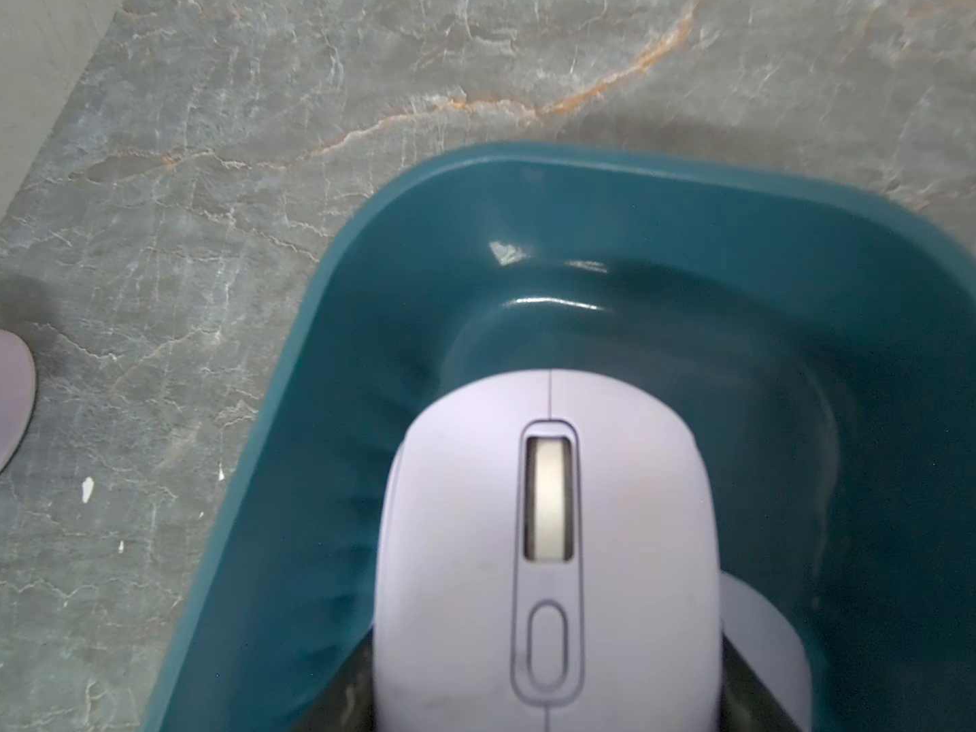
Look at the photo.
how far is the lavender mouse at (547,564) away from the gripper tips 35 millimeters
